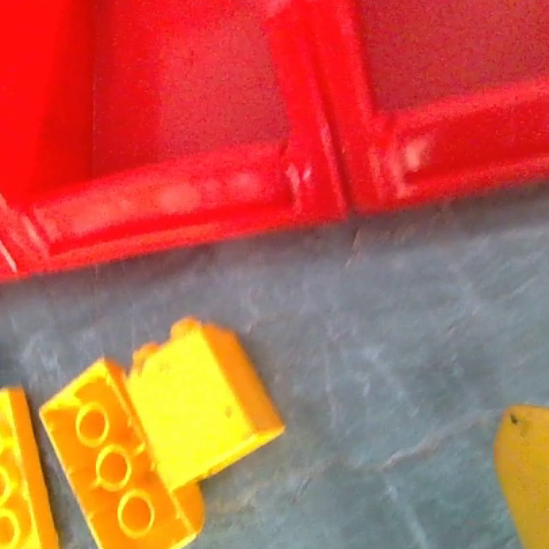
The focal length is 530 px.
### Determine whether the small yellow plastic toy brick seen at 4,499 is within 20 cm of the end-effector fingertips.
yes

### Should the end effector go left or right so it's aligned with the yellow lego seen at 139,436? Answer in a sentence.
The lateral correction needed for the yellow lego seen at 139,436 is to the left.

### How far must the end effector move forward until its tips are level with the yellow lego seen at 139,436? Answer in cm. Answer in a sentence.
The approach-axis offset between the TCP and the yellow lego seen at 139,436 is 5.6 cm.

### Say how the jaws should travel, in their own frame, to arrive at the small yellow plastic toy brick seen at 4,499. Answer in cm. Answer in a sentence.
In the end effector's own frame, reaching the small yellow plastic toy brick seen at 4,499 takes a move of 8.3 cm to the left, 10.1 cm down and 6.3 cm forward.

